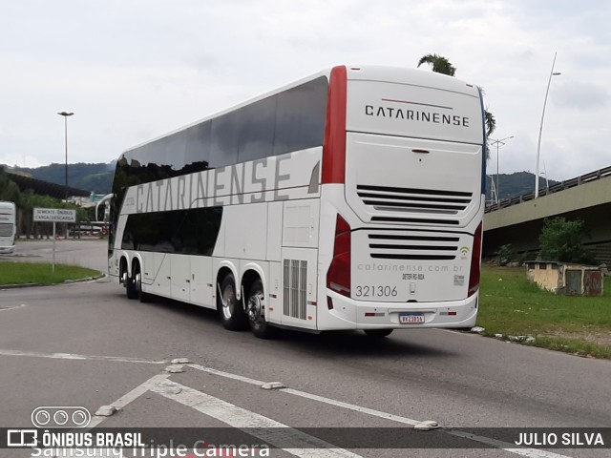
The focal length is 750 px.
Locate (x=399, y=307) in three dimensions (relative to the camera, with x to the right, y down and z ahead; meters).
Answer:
(1.35, 1.13, 10.68)

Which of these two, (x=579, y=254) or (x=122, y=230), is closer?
(x=122, y=230)

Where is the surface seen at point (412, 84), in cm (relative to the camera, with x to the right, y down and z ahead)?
(157, -212, 1095)

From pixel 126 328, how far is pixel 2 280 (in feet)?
48.0

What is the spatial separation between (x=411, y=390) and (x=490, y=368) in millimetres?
2141

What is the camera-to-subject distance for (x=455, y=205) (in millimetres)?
11156

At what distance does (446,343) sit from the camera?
12.9 metres

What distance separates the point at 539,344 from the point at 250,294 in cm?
494

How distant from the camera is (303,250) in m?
11.0

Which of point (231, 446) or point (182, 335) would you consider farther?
point (182, 335)

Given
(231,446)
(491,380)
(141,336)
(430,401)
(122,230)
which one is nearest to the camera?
(231,446)

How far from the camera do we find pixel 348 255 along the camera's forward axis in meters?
10.4

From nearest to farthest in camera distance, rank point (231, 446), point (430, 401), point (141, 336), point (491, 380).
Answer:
point (231, 446) → point (430, 401) → point (491, 380) → point (141, 336)

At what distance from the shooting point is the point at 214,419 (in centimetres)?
682

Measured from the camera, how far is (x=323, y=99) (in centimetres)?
1070

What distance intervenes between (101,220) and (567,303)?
14.8 meters

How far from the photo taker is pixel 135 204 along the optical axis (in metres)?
20.3

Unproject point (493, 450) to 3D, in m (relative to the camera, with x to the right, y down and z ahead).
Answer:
(1.48, 1.75, 5.88)

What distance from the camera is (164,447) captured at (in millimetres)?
5945

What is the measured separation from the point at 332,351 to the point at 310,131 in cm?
340

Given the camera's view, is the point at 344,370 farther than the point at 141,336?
No

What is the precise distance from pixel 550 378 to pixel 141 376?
5.04m

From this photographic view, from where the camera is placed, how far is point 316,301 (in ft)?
34.6
